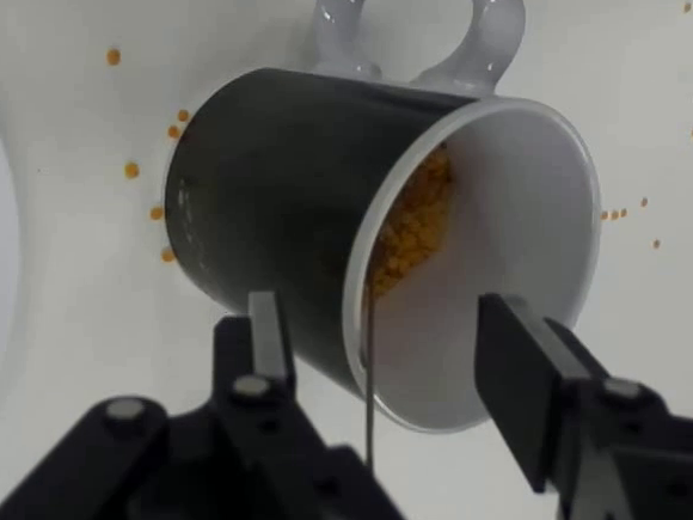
- Which has the larger depth value, the surface at (488,242) or the surface at (650,199)? Tell me briefly.
- The surface at (650,199) is the farther one.
- How far does the camera sit from the surface at (682,116) (millimeters)? A rough figure will do. Tell me briefly.
- Close to 433 mm.
- I need to know if the surface at (53,115) is closer than 300 mm to the camera.
- yes
